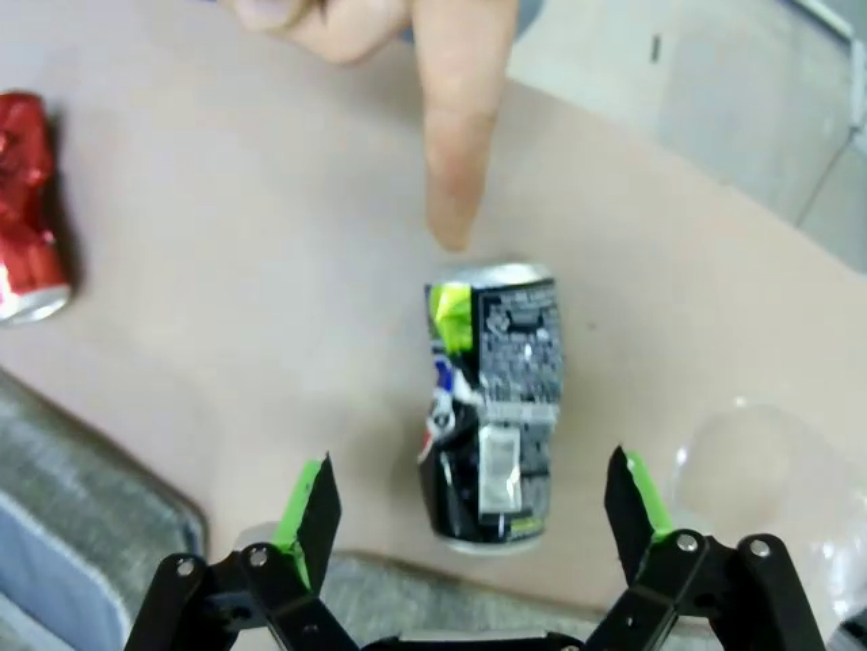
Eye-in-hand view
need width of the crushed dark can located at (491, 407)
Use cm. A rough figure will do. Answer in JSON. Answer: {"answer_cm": 5}
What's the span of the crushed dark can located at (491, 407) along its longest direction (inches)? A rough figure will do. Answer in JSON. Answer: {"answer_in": 4}
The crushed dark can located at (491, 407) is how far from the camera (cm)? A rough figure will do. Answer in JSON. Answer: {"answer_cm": 18}
